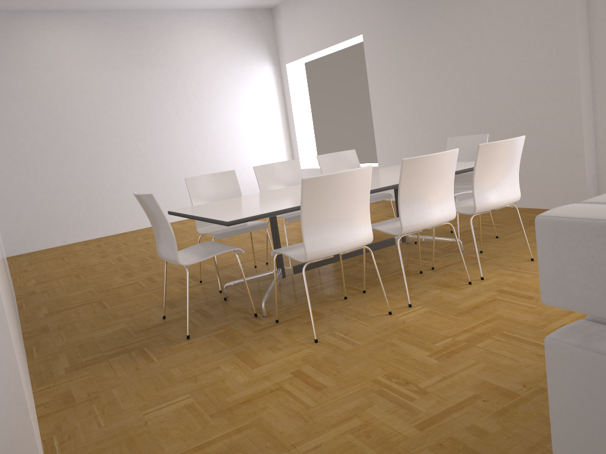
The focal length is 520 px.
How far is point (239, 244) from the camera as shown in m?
6.13

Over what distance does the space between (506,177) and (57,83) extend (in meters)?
6.90

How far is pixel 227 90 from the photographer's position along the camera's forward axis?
367 inches

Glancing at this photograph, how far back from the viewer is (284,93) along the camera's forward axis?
9874 millimetres

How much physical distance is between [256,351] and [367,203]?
3.48 feet

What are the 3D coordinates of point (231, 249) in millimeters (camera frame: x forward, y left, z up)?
(3434, 467, -221)

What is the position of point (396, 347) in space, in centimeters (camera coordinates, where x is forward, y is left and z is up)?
(272, -48, -69)

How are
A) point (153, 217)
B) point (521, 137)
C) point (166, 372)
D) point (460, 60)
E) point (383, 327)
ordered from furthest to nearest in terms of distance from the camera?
point (460, 60) → point (521, 137) → point (153, 217) → point (383, 327) → point (166, 372)

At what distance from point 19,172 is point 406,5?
19.6ft

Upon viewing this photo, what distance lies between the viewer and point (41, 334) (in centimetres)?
381

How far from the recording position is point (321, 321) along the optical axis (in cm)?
326

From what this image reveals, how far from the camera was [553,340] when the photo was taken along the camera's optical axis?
1.46 m

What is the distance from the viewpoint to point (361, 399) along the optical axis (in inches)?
88.8

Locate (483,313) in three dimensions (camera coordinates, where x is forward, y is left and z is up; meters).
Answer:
(3.02, -1.04, -0.56)

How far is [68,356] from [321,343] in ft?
5.32

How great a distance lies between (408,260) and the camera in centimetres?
438

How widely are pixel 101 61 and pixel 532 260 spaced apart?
7089mm

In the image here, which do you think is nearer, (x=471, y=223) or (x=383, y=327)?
(x=383, y=327)

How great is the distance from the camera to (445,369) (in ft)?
7.93

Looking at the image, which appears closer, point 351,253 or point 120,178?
point 351,253

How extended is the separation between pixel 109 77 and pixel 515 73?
6.02 meters

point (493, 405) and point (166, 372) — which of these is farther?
point (166, 372)

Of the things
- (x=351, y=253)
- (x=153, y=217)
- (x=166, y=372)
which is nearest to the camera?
(x=166, y=372)
